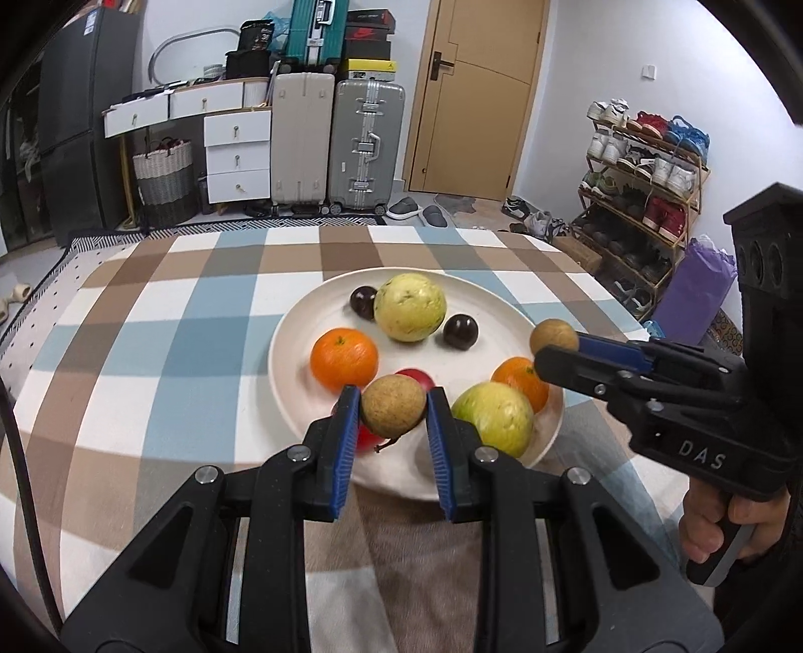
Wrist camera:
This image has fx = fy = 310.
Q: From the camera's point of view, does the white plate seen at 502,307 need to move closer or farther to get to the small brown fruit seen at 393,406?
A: Closer
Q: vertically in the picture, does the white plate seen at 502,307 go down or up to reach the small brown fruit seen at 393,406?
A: Down
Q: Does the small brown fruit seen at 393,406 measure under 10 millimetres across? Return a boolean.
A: False
